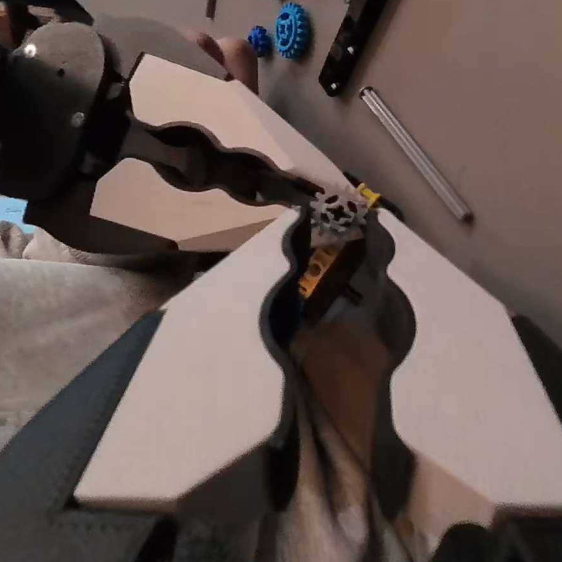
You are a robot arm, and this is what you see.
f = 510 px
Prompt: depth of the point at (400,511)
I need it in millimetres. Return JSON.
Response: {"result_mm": 78}

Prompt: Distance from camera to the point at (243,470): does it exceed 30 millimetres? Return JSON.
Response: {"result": true}

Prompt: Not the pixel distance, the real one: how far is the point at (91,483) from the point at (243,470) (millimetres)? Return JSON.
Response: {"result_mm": 19}

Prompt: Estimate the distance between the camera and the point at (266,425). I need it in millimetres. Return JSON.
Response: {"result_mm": 74}

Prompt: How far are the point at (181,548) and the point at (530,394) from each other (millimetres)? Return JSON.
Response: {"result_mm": 52}

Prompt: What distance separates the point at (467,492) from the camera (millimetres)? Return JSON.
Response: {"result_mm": 64}

